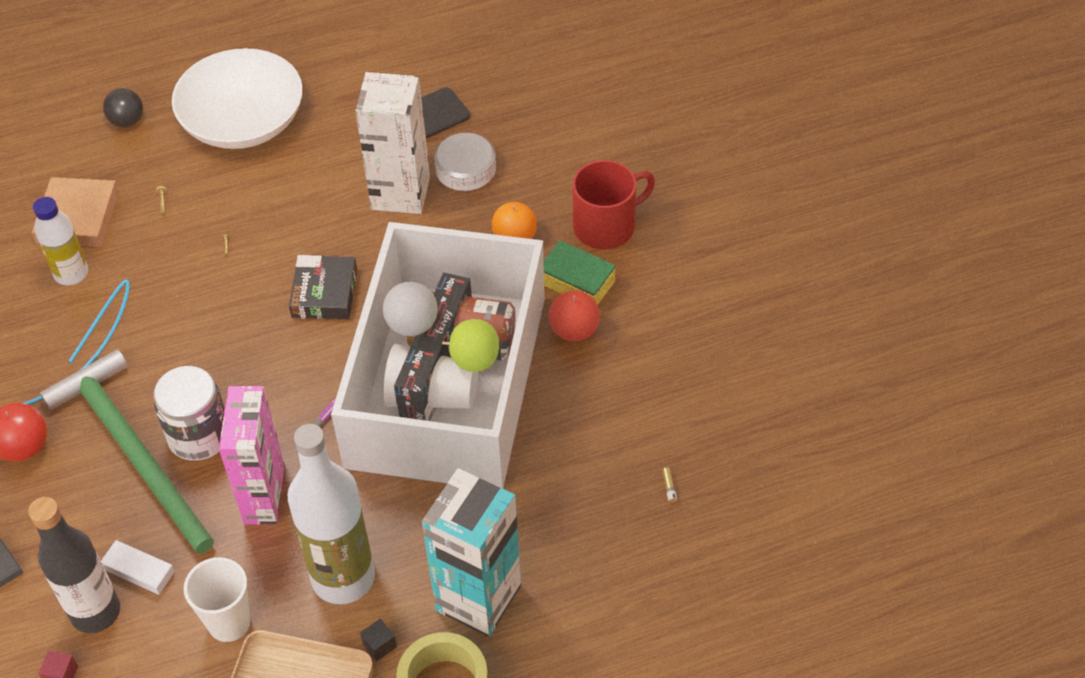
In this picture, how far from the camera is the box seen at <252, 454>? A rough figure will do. Approx. 1.9 metres.
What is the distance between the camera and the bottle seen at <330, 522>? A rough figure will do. Approx. 1.8 metres.
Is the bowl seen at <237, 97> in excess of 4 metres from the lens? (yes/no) No.
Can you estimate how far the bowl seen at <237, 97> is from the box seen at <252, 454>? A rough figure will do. Approx. 0.7 metres.
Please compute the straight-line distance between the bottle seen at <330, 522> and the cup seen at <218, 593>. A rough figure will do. Approx. 0.2 metres.
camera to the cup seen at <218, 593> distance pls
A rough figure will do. Approx. 1.9 metres.
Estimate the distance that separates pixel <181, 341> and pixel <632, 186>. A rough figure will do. Approx. 0.6 metres.
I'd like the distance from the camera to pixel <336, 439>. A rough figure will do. Approx. 2.1 metres.
